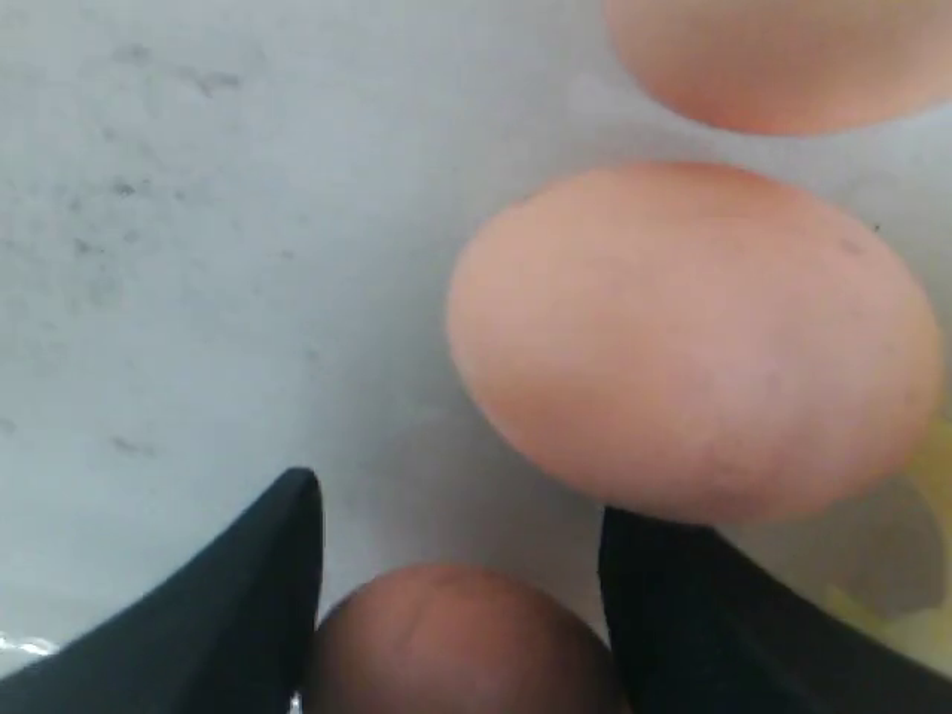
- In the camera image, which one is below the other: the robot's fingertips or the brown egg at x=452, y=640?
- The brown egg at x=452, y=640
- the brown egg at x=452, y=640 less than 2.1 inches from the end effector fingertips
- Yes
